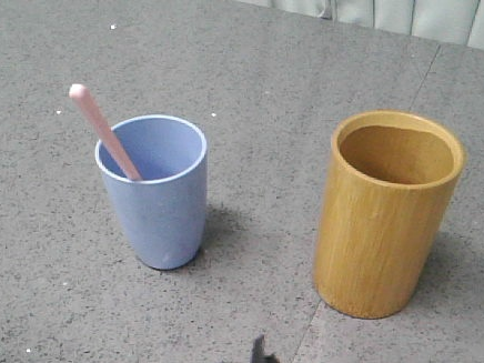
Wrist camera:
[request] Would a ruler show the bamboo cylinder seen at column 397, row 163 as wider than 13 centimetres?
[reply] no
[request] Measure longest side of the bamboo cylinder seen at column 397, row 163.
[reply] 14.8 centimetres
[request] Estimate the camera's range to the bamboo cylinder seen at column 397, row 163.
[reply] 39.2 centimetres
